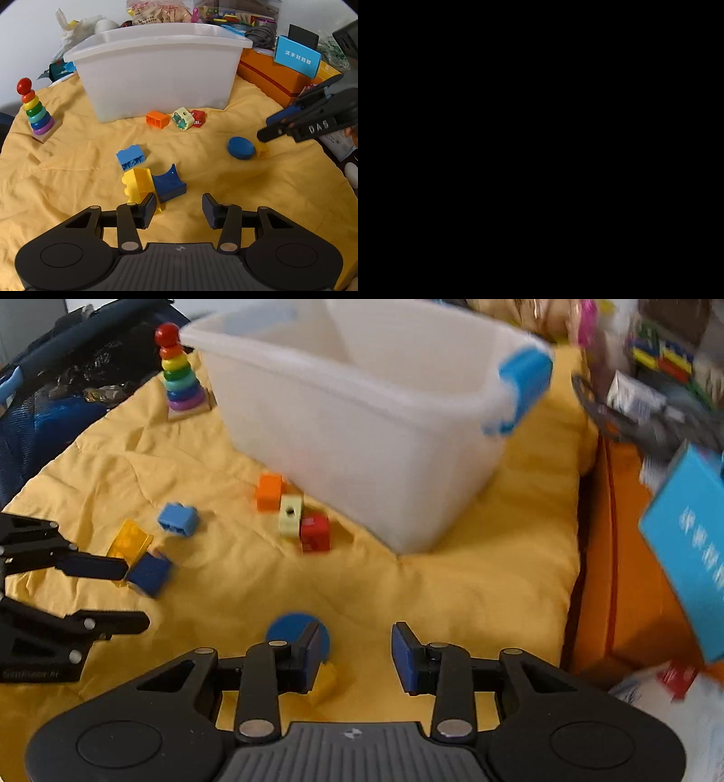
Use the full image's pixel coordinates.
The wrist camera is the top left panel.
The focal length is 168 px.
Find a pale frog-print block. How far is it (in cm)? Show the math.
Location: (183, 119)
Opposite edges: (176, 109), (189, 127)
Size in the image = √((189 − 176)² + (127 − 109)²) = 22 px
Real size ≈ 3.2 cm
Distance from the camera = focal length × real size ÷ size in the image = 168 × 3.2 ÷ 22 = 24.4 cm
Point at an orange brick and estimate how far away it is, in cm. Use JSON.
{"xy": [157, 119], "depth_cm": 23.4}
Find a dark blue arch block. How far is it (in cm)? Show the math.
Location: (169, 184)
Opposite edges: (163, 174), (176, 197)
Size in the image = √((176 − 163)² + (197 − 174)²) = 26 px
Real size ≈ 2.7 cm
Distance from the camera = focal length × real size ÷ size in the image = 168 × 2.7 ÷ 26 = 17.4 cm
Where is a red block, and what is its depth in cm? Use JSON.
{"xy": [198, 118], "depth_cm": 23.8}
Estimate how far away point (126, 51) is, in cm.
16.7
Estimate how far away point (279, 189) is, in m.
0.173
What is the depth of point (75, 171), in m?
0.188
